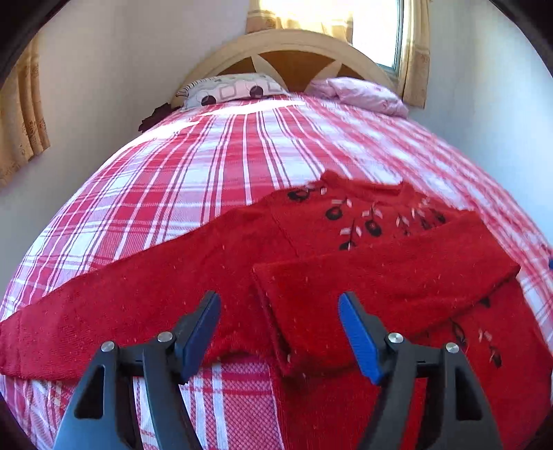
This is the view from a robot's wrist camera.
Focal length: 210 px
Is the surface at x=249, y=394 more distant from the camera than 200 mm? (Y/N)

N.

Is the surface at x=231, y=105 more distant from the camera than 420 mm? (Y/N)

Y.

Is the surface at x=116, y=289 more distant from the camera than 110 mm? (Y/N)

Y.

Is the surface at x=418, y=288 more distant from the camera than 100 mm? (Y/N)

Y.

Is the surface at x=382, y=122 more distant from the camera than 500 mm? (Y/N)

Y.

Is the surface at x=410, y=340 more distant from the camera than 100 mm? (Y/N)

Y.

